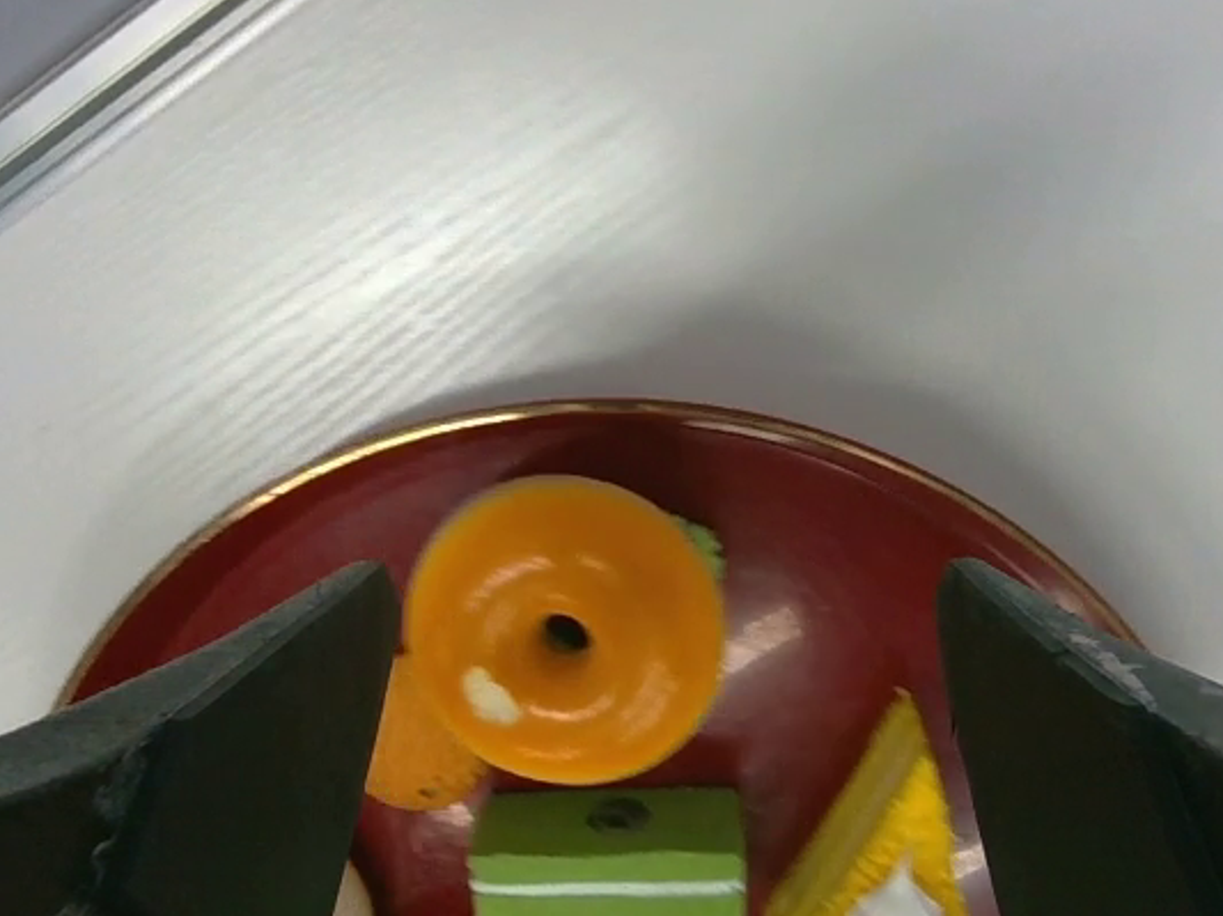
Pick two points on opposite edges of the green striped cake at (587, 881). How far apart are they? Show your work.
Real size ≈ 6.4 cm
Edges: (471, 881), (744, 881)
Size in pixels = 744 − 471 = 273 px
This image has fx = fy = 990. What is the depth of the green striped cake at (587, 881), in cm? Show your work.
Depth = focal length × real size ÷ size in pixels = 990 × 6.4 ÷ 273 = 23.2 cm
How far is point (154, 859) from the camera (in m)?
0.080
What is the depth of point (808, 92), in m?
0.213
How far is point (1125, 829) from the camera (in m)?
0.089
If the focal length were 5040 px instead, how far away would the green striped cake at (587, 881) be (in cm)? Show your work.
Depth = focal length × real size ÷ size in pixels = 5040 × 6.4 ÷ 273 = 118.2 cm
